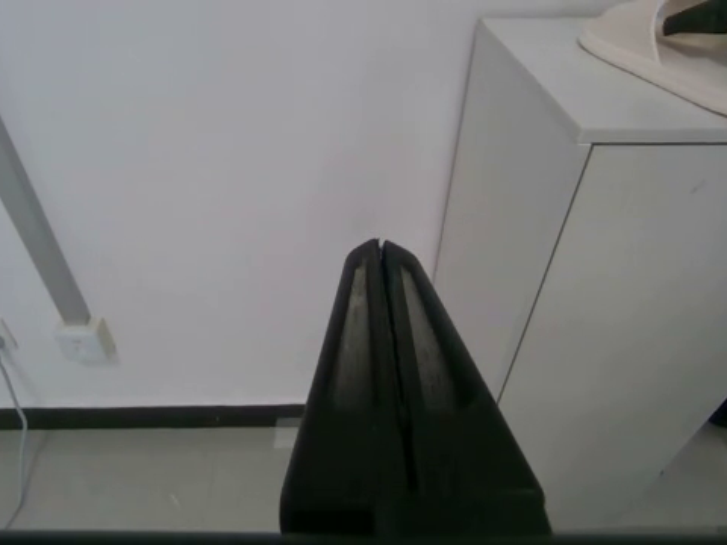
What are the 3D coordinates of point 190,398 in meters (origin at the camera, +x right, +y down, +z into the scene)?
(-0.377, 0.272, 1.038)

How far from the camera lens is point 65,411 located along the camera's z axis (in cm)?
102.7

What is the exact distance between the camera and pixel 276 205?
0.74 metres

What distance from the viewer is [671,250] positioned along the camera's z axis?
43.0 cm

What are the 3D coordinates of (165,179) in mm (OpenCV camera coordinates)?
(-288, -135, 697)

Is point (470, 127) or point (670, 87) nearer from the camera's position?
point (670, 87)

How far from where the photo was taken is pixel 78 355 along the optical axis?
889 millimetres

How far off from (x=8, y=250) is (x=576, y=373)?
0.84m

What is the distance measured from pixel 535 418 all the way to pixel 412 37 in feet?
1.59

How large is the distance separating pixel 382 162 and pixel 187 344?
0.52 metres

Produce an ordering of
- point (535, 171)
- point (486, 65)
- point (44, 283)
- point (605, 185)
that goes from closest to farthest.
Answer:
point (605, 185) < point (535, 171) < point (486, 65) < point (44, 283)

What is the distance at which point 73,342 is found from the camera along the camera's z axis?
861mm

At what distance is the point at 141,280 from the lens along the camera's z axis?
815 millimetres

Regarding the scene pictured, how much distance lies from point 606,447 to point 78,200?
0.82 meters

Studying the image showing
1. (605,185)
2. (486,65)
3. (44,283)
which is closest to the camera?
(605,185)

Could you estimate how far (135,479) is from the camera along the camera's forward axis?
1007mm

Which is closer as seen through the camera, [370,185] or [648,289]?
[648,289]

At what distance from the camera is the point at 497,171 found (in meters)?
0.54

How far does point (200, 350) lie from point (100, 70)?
0.53 metres

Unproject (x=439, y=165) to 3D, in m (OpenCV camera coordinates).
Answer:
(0.107, -0.153, 0.715)

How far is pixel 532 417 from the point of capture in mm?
592

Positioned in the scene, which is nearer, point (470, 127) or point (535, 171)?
point (535, 171)

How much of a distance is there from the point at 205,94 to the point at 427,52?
286 mm
